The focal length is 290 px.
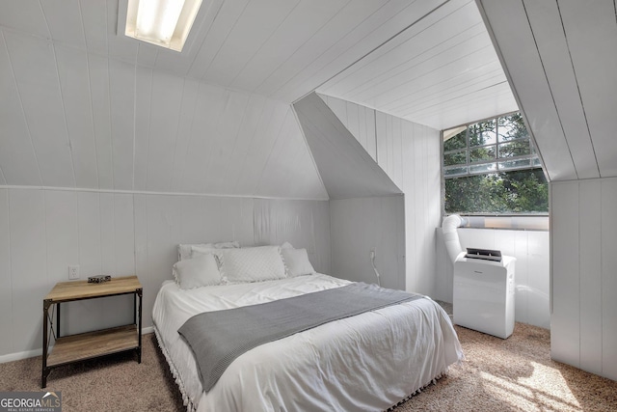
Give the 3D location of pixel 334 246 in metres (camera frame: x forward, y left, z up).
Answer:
(4.33, -0.38, -0.60)

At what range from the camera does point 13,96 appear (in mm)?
1975

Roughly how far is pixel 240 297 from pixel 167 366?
772 mm

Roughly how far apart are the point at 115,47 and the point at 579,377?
153 inches

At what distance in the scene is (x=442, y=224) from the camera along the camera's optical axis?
3609 millimetres

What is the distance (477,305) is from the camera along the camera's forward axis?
290cm

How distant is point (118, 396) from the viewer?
76.2 inches

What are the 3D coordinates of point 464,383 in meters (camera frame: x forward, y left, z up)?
(2.06, -1.09, -1.24)

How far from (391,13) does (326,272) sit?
3406 mm

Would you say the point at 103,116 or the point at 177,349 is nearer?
the point at 177,349

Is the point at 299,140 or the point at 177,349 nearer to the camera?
the point at 177,349

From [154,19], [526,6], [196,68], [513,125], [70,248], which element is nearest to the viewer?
[526,6]

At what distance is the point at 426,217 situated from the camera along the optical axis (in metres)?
3.58

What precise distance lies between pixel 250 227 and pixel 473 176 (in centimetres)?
277

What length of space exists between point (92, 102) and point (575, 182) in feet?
12.0

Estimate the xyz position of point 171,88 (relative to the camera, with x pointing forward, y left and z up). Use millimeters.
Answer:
(2305, 1076, 921)

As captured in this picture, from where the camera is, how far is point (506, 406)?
181 cm

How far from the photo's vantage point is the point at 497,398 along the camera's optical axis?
1900mm

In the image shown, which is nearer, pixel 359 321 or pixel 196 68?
pixel 359 321

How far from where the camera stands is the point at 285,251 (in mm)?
3355

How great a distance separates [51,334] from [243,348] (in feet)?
7.19

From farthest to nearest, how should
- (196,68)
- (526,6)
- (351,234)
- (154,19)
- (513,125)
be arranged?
(351,234) > (513,125) > (196,68) > (154,19) > (526,6)

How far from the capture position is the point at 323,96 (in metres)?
2.63
